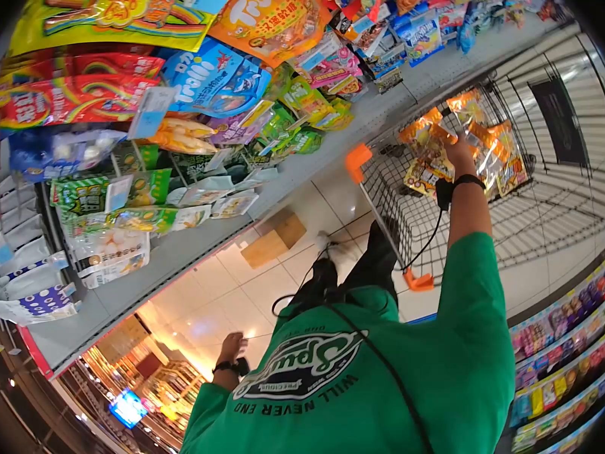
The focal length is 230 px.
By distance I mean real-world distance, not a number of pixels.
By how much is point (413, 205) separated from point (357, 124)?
486 mm

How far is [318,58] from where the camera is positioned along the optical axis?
1.129ft

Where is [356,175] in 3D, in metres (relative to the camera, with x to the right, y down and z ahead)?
(0.120, -0.114, 0.496)

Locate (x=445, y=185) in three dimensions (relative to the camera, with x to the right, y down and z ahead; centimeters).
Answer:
(30.8, -9.1, 42.9)

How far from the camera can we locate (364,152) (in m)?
0.472

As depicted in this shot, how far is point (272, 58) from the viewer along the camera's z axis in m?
0.329

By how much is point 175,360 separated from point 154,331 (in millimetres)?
846

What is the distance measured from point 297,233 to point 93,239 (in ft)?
3.662

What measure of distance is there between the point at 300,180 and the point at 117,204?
1.072 m

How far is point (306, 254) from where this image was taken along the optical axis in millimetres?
1522

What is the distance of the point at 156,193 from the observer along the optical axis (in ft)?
1.402

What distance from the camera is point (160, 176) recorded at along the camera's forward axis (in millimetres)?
407

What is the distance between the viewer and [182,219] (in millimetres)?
939

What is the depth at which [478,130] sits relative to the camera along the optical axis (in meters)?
0.549

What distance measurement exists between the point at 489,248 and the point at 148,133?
0.494 m

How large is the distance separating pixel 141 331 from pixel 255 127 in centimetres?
535.9

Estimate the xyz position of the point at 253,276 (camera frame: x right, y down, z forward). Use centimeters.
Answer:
(-39.2, 39.3, 180.3)

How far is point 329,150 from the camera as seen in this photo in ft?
3.803
